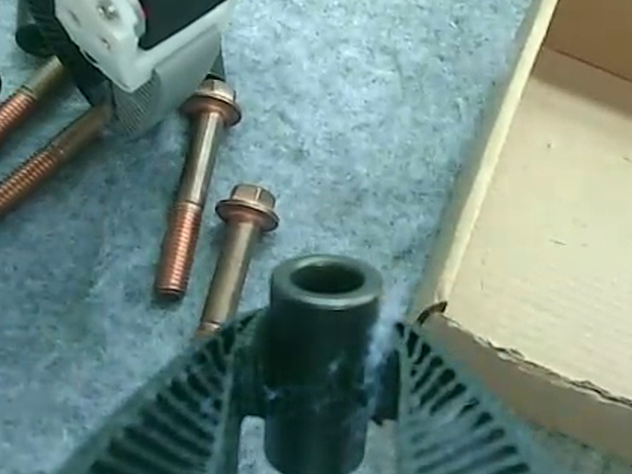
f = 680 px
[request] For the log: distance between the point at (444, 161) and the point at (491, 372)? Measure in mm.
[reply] 91 mm
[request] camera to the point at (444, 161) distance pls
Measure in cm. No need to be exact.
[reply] 25 cm
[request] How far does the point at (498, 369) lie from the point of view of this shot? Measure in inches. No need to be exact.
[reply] 7 in
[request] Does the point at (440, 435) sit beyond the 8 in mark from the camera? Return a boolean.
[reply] False
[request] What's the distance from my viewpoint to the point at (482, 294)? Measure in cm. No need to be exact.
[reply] 22 cm
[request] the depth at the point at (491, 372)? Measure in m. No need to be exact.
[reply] 0.18 m
